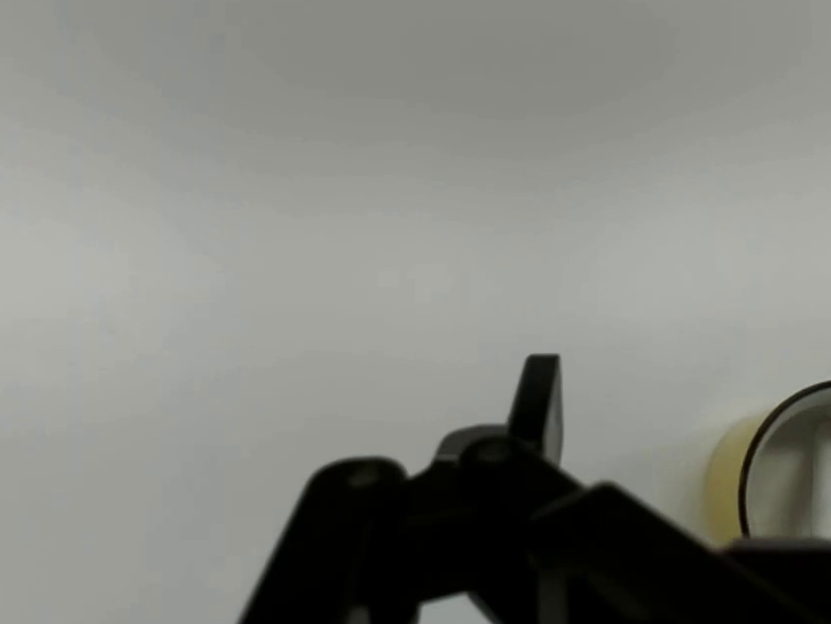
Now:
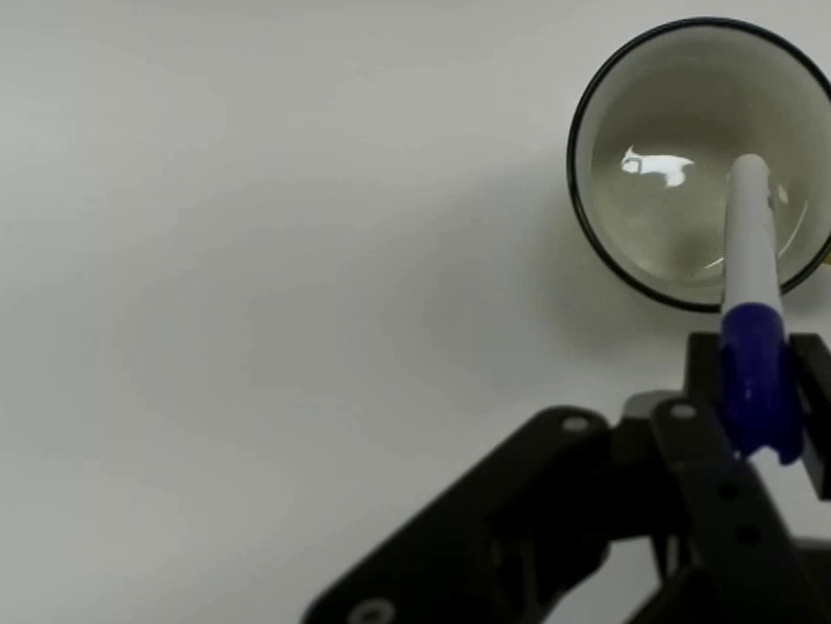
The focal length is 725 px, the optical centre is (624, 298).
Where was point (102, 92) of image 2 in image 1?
[312, 351]
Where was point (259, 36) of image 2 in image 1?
[452, 316]
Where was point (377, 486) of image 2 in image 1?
out of view
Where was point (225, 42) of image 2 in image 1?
[423, 319]
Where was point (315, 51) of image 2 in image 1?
[496, 334]
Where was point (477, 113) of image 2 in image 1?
[626, 399]
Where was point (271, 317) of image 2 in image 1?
hidden
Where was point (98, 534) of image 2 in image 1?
out of view
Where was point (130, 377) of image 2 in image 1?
hidden
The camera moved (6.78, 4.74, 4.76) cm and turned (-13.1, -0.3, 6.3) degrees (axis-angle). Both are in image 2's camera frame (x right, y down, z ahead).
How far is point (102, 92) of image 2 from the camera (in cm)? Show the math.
In image 1: (312, 351)
Lens distortion: small
Corrected for the turn = (312, 351) rotated by (13.1, 0.3, -6.3) degrees = (314, 219)
Shift in x = 314 - 102 = 212 px
Pixels from centre = 314 - 624 = -310 px
Depth = (focal length * move right - pixels from centre * move ahead) / shift = (725 * 6.78 - (-310) * 4.76) / 212 = (4915.5 - (-1475.6)) / 212 = 6391.1 / 212 = 30.1 cm
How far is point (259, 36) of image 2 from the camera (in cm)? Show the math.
In image 1: (452, 316)
Lens distortion: small
Corrected for the turn = (452, 316) rotated by (13.1, 0.3, -6.3) degrees = (447, 168)
Shift in x = 447 - 259 = 188 px
Pixels from centre = 447 - 624 = -177 px
Depth = (focal length * move right - pixels from centre * move ahead) / shift = (725 * 6.78 - (-177) * 4.76) / 188 = (4915.5 - (-842.52)) / 188 = 5758.02 / 188 = 30.6 cm
